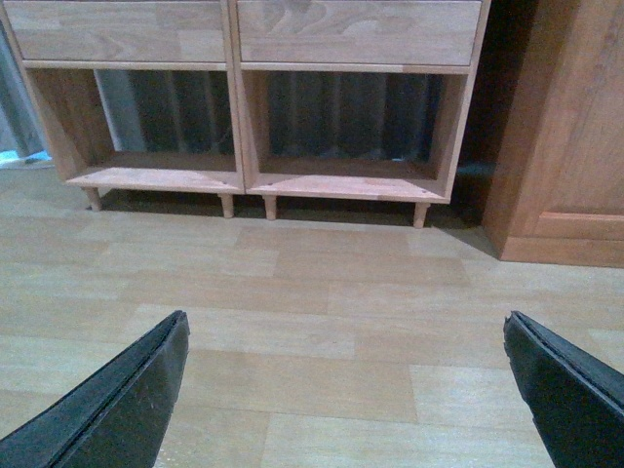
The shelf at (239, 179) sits 115.4 cm from the camera.
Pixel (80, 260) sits 105.2 cm from the camera.
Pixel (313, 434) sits 63.8 cm from the camera.
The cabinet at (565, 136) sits 85.2 cm from the camera.
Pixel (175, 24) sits 89.6 cm from the camera.
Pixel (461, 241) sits 111.2 cm from the camera.
